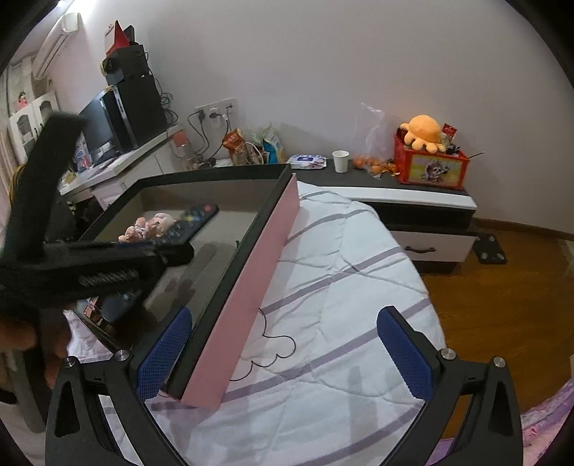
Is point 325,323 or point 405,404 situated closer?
point 405,404

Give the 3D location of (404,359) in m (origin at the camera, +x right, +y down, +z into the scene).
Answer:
(0.052, 0.049, 0.076)

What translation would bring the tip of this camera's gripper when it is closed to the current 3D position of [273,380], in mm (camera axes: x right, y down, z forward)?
(-8, 56, 3)

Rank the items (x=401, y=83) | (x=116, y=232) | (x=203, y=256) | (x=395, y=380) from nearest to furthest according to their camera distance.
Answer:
(x=395, y=380) < (x=203, y=256) < (x=116, y=232) < (x=401, y=83)

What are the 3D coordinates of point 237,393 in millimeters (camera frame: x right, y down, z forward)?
(-32, 104, 129)

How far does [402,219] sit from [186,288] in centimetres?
84.6

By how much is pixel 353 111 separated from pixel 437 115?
0.43m

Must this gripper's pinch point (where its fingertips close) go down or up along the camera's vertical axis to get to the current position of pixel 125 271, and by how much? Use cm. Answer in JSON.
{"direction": "up", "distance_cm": 2.3}

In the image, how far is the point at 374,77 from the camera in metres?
0.70

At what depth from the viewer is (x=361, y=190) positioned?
816 millimetres

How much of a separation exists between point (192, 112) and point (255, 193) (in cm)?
111.4

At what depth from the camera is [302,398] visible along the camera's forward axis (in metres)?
0.12

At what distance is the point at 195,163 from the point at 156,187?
887 mm

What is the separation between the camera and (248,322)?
162mm

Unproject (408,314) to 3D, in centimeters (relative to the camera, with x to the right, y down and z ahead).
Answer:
(9.8, 5.4, 14.7)

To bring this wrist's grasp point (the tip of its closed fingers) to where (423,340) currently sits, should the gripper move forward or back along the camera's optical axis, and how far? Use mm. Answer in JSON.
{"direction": "back", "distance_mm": 57}

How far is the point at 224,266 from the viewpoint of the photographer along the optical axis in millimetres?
214

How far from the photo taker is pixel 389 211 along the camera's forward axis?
2.594 ft

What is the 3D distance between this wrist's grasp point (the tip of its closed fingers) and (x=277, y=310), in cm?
4.7

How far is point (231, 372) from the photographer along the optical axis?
0.452 ft

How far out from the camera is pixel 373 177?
876mm

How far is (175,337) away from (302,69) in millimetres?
1075

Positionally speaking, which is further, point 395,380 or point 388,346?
point 395,380

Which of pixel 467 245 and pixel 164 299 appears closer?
pixel 164 299

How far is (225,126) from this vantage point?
1.02 m

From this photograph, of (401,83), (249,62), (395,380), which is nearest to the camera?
(395,380)

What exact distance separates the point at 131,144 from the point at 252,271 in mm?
1114
